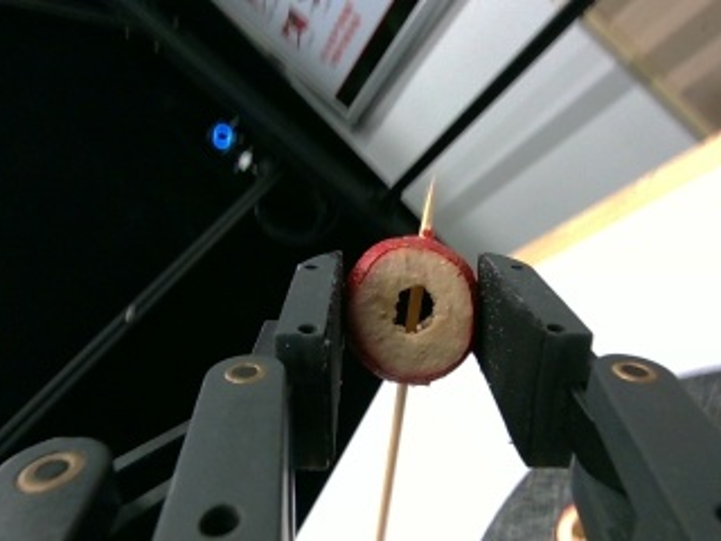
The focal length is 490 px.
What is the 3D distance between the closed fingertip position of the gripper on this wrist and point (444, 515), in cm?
25.8

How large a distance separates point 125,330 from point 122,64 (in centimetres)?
75.3

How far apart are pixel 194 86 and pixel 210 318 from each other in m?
0.699

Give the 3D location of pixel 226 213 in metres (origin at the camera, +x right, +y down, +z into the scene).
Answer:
(-0.377, -0.162, 1.389)

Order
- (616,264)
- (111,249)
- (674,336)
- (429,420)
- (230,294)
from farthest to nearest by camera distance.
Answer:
(230,294) > (111,249) > (429,420) > (616,264) > (674,336)

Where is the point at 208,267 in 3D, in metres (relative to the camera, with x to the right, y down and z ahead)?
(-0.401, -0.009, 1.302)

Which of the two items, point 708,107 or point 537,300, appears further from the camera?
point 708,107

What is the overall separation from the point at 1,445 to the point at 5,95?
793 mm

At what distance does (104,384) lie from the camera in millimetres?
1086

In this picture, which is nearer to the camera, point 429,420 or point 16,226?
point 429,420

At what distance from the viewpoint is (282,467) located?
2.09 inches

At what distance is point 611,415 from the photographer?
0.197 feet

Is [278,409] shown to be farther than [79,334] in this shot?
No

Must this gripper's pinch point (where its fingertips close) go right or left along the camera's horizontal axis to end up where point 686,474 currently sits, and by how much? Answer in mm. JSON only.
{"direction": "right", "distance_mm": 22}

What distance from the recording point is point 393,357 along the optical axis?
10.4 cm

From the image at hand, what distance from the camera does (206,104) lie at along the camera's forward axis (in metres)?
1.460

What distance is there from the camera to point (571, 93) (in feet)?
4.434

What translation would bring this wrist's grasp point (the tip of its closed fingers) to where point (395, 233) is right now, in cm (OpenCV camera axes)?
(9.7, -12.1, 139.7)

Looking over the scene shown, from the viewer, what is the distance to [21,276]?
42.40 inches

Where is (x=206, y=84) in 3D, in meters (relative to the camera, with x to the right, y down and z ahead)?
(-0.431, -0.520, 1.373)

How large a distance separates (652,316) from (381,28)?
1.377m

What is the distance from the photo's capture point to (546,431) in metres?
0.077

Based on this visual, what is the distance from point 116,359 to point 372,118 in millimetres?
1070

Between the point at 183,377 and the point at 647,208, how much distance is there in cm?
108.9

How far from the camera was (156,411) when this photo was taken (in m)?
1.135

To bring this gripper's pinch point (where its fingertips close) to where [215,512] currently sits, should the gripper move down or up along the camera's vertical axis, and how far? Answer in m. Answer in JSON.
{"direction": "down", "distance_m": 0.017}

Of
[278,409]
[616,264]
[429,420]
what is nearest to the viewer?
[278,409]
